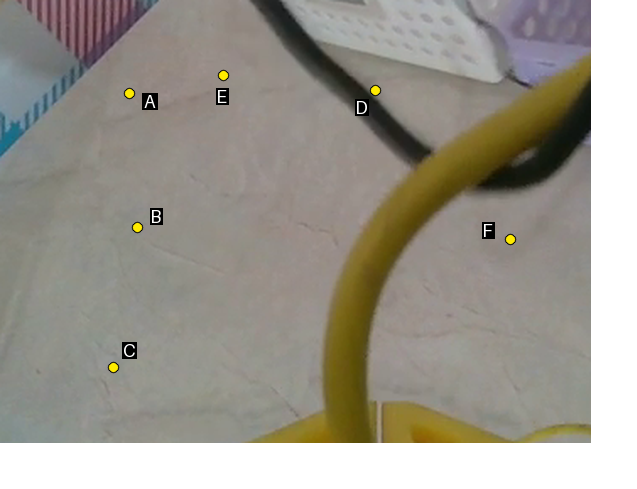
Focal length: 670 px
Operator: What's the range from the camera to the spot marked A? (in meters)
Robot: About 0.574m.
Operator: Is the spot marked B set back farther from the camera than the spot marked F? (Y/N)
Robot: Y.
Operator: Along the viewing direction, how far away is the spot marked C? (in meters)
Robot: About 0.410m.
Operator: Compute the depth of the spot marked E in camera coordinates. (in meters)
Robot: About 0.520m.
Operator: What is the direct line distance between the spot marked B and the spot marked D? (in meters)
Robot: About 0.188m.
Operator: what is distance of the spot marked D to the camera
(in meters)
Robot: About 0.424m.
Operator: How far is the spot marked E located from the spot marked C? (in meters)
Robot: About 0.233m.
